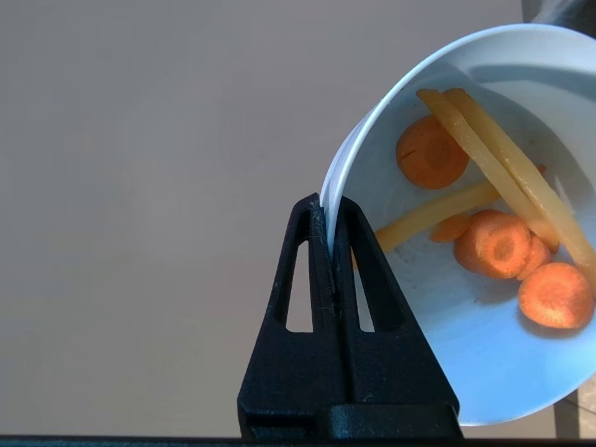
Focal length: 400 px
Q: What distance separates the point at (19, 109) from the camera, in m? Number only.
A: 0.254
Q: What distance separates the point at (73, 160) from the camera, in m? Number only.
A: 0.262
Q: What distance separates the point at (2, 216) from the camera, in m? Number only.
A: 0.254
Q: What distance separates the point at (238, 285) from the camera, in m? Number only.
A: 0.206
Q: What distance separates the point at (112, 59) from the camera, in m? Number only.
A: 0.262
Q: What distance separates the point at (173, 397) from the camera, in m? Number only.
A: 0.218
